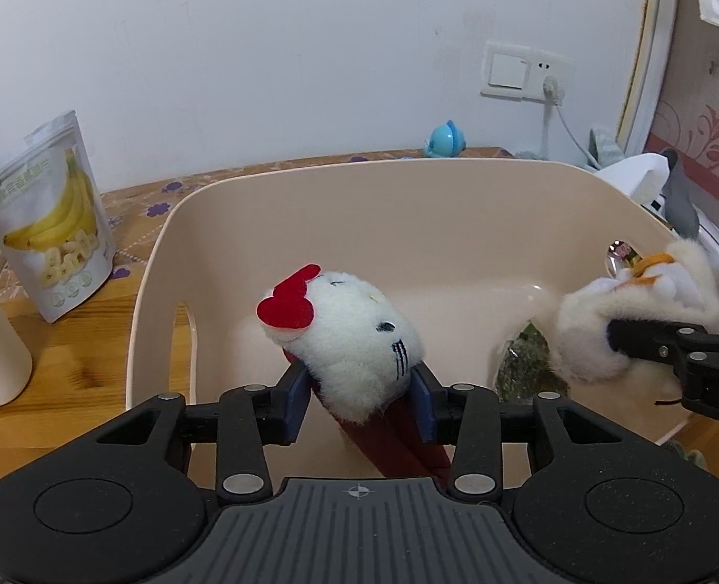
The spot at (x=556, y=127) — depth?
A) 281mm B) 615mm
B
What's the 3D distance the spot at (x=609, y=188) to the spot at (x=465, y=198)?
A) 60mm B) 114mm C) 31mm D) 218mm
B
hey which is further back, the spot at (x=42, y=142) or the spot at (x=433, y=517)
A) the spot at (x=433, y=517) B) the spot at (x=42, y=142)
B
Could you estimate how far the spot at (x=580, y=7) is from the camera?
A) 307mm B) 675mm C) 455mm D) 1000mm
C
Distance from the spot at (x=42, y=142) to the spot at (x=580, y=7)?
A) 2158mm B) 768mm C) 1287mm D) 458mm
B
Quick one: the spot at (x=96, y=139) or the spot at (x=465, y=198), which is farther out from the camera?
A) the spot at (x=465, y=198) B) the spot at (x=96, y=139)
B
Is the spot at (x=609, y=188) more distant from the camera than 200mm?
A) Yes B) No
A
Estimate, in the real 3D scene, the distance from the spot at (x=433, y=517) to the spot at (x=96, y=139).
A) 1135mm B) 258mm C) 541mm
C
